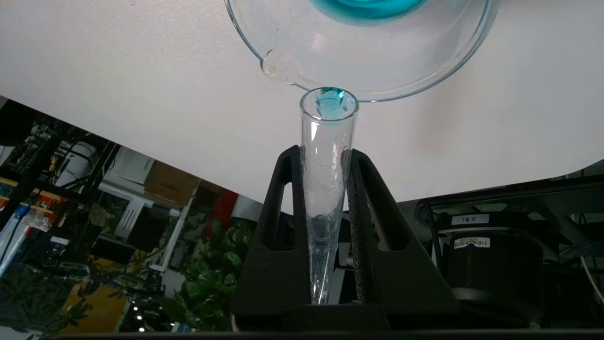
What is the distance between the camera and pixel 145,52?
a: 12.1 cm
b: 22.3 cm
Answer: b
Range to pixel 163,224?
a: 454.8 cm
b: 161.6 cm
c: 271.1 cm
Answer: c
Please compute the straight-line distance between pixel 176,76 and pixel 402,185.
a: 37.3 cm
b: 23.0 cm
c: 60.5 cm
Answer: b
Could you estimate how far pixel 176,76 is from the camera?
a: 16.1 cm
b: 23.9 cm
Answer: b
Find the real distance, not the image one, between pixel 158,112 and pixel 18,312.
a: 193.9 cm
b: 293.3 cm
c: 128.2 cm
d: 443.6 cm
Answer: b
